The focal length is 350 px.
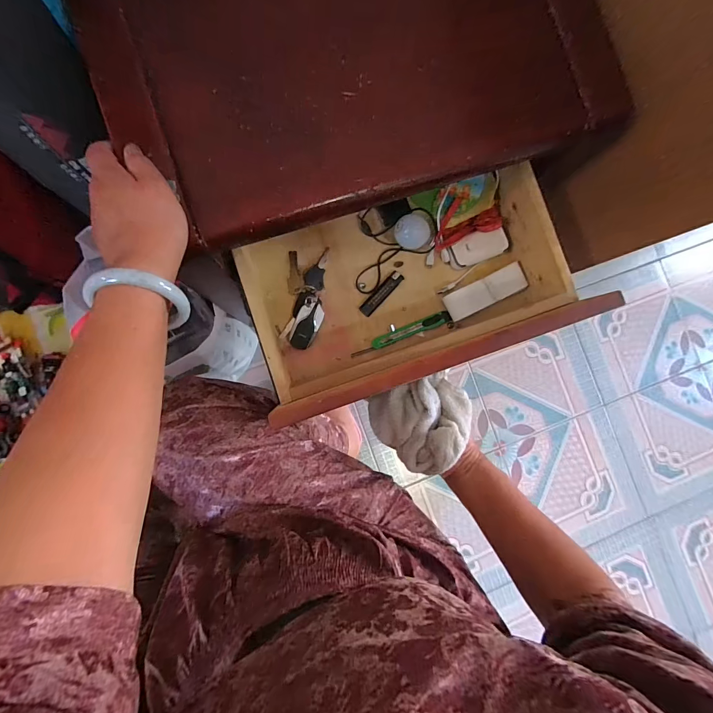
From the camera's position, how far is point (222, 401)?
1.335 feet

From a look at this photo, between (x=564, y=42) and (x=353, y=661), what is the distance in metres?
0.584

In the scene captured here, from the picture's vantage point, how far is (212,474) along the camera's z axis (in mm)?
381

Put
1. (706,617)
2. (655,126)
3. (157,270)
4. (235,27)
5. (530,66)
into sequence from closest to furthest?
(157,270) < (235,27) < (530,66) < (655,126) < (706,617)

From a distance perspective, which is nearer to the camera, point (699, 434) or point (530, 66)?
point (530, 66)

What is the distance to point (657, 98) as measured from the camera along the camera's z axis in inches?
17.15

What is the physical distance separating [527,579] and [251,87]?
59.6 cm

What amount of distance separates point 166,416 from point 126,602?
0.694 ft

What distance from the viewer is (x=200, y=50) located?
320mm

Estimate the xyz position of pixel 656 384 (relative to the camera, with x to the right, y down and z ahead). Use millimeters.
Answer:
(778, 69, 930)

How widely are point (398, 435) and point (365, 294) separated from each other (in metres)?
0.198

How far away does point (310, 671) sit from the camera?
0.642 ft

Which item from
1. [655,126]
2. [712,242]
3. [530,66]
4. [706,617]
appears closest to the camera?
[530,66]

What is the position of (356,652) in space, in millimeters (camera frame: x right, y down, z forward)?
(-1, 162, 196)

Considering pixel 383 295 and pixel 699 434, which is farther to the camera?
pixel 699 434

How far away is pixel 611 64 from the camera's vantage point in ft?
1.269

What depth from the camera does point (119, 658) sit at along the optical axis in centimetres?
18.1

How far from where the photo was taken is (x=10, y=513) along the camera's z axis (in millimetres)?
174

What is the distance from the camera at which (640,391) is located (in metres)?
0.920

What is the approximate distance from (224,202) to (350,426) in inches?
20.75

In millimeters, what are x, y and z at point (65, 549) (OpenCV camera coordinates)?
(-156, 103, 183)

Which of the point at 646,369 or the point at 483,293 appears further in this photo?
the point at 646,369

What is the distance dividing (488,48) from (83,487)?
0.542 meters
